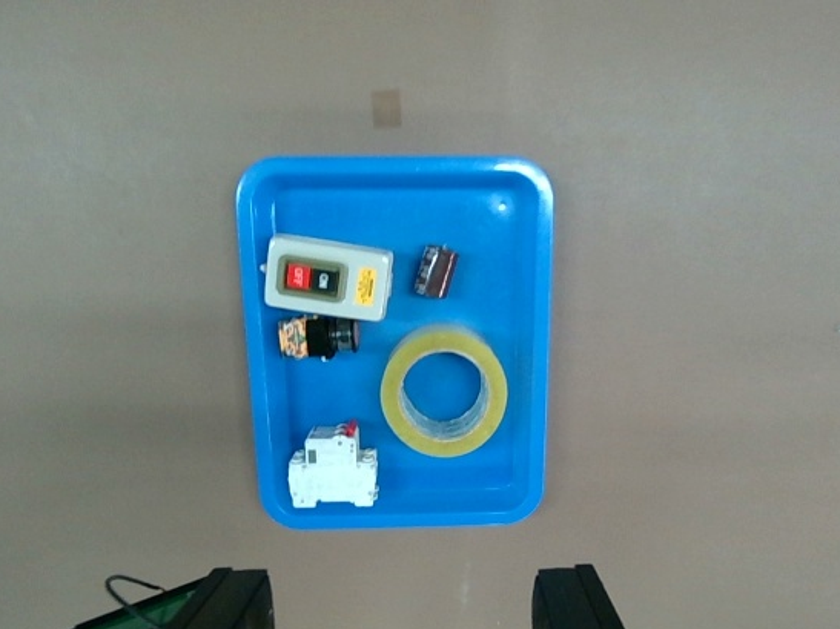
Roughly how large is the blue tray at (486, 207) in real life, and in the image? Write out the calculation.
Physical size ~ 33.0 cm
Edge pixels: (394, 158), (398, 527)
Size in the image = sqrt((398 - 394)**2 + (527 - 158)**2) = 369 px
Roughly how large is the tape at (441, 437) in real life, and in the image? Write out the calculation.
Physical size ~ 11.6 cm
Edge pixels: (444, 326), (444, 456)
Size in the image = 456 - 326 = 130 px
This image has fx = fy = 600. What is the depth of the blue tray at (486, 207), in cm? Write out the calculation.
Distance from the camera = focal length * physical size / size in the image = 600 * 33.0 / 369 = 53.7 cm
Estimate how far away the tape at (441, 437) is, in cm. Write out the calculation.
Distance from the camera = focal length * physical size / size in the image = 600 * 11.6 / 130 = 53.5 cm
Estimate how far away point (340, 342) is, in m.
0.516
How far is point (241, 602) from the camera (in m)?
0.143
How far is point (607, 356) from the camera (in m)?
0.561
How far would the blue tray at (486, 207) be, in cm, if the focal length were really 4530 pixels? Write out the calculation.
Distance from the camera = focal length * physical size / size in the image = 4530 * 33.0 / 369 = 405.1 cm
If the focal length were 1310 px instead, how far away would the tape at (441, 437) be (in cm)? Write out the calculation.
Distance from the camera = focal length * physical size / size in the image = 1310 * 11.6 / 130 = 116.9 cm
